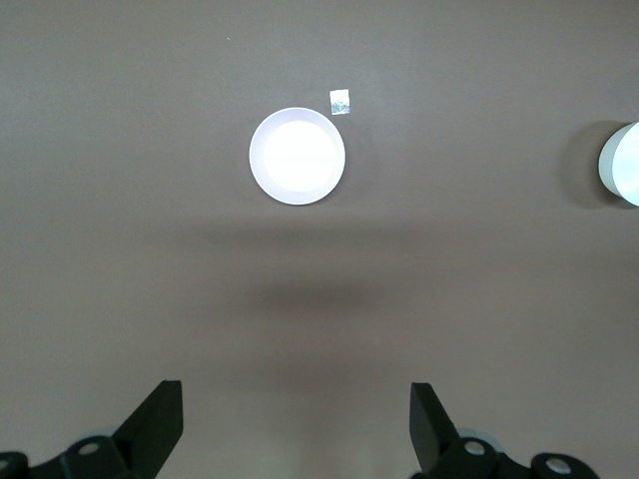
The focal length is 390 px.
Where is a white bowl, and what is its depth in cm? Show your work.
Pixel: (296, 152)
Endpoints: (297, 108), (297, 204)
Size in the image = 204 - 108 = 96 px
Actual size ≈ 12.6 cm
Depth = focal length * actual size / size in the image = 390 * 12.6 / 96 = 51.2 cm
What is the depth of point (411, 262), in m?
0.56
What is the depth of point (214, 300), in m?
0.58
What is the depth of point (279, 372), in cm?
60.4
